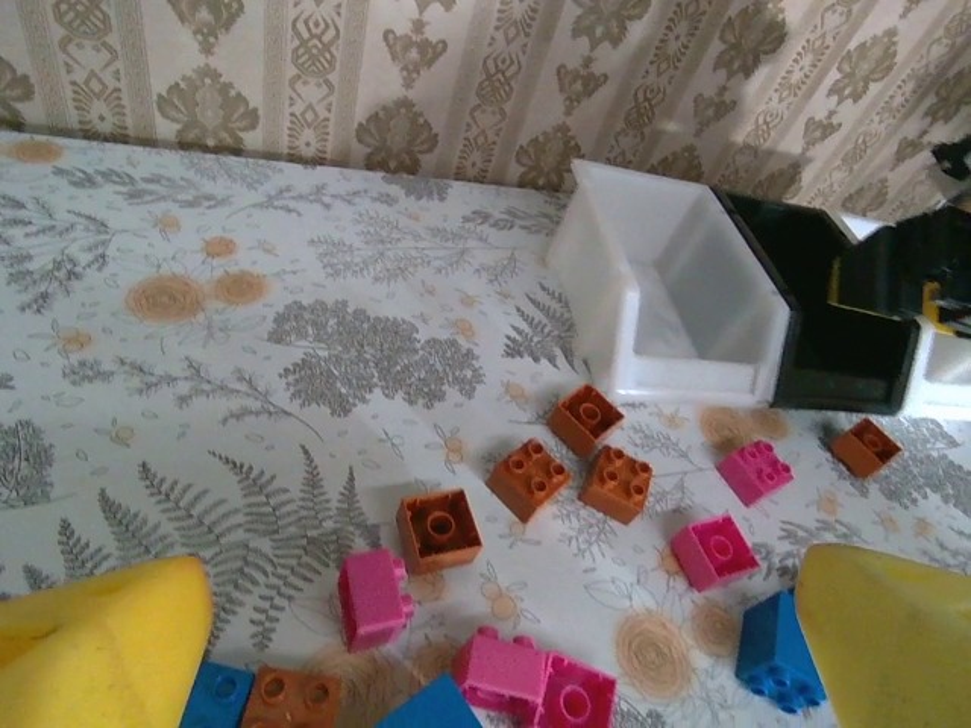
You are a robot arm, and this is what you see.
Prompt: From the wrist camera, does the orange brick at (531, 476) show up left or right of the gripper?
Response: Right.

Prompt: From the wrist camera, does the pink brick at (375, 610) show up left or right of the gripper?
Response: Left.

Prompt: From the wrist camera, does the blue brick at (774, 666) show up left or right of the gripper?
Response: Right.

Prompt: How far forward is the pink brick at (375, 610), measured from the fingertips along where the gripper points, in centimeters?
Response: 9.8 centimeters.

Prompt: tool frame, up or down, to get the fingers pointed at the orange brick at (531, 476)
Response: Down.

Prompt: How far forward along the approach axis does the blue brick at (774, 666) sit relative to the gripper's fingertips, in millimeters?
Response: 112 millimeters.

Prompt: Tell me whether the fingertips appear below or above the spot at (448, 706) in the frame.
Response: Above.

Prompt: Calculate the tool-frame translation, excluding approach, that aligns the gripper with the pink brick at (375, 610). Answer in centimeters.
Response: Left by 4.8 centimeters / down by 11.7 centimeters.

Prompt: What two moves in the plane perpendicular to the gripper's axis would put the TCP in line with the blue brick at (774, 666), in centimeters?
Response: Right by 12.8 centimeters / down by 17.0 centimeters.

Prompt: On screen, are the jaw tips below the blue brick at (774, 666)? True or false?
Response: False.

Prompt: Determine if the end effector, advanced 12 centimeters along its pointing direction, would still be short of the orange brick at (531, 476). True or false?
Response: True.

